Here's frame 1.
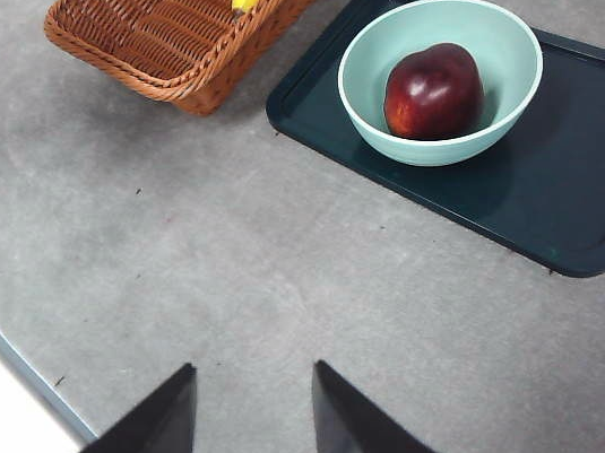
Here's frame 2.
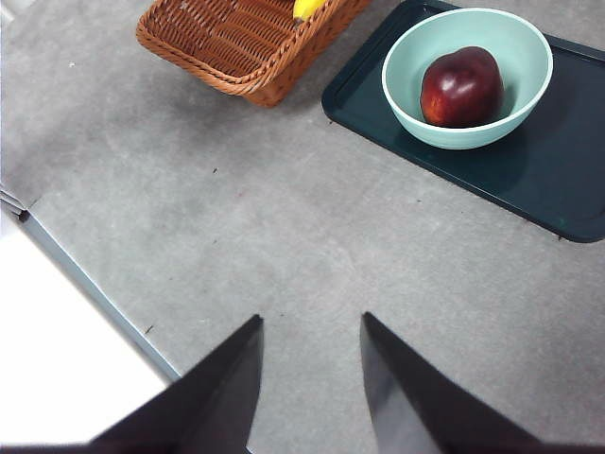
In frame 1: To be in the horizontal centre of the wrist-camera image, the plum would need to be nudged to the left.
